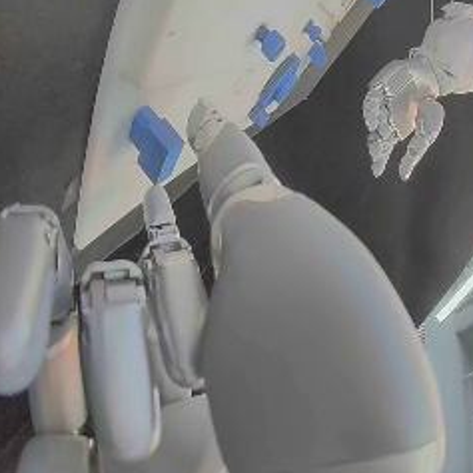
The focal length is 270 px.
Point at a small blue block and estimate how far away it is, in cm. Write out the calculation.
Pixel: (156, 142)
Opposite edges: (138, 155), (172, 128)
Apparent span = sqrt((172 - 138)^2 + (155 - 128)^2) = 43 px
Actual span: about 2.0 cm
Depth = focal length * actual span / apparent span = 270 * 2.0 / 43 = 12.6 cm
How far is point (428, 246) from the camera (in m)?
1.114
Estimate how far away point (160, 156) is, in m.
0.118
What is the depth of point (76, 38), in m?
0.063
